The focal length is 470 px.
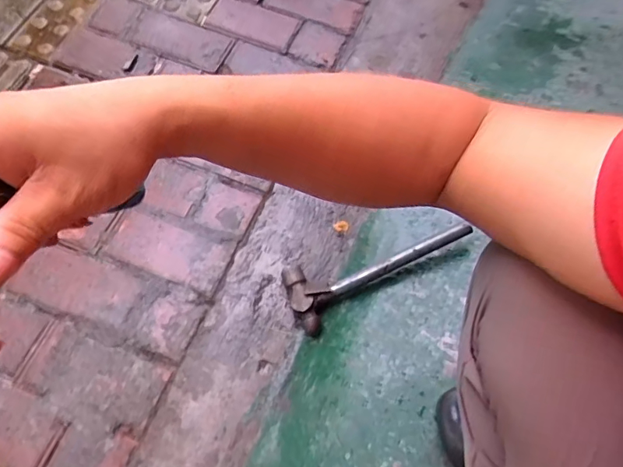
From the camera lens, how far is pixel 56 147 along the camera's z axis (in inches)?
8.57

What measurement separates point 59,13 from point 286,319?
88.0cm

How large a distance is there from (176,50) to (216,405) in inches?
30.44

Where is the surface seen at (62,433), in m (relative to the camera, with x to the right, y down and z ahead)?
(-0.384, 0.308, 0.728)

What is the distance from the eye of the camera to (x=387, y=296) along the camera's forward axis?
0.81 metres

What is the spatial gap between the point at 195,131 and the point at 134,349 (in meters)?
0.63

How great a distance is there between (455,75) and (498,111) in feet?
2.73

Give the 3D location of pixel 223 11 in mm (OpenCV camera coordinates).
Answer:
(-206, -522, 1109)

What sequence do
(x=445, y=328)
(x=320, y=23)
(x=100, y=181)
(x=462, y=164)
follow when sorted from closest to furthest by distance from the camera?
(x=100, y=181) < (x=462, y=164) < (x=445, y=328) < (x=320, y=23)

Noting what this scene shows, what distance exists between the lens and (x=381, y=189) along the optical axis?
342 mm

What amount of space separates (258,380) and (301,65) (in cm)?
71.2

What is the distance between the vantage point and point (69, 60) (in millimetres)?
1038

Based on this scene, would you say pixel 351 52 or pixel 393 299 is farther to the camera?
pixel 351 52

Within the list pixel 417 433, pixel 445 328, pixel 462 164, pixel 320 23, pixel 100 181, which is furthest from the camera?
pixel 320 23

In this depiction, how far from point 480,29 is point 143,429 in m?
1.14

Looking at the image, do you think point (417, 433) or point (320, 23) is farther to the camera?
point (320, 23)

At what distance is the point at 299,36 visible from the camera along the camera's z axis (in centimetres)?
109.7

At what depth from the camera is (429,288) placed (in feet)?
2.66

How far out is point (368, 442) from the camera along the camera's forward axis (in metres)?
0.69

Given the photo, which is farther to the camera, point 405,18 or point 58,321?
point 405,18

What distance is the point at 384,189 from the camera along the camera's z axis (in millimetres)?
343

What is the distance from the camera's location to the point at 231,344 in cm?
80.0

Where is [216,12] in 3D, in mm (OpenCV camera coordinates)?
(-223, -517, 1104)
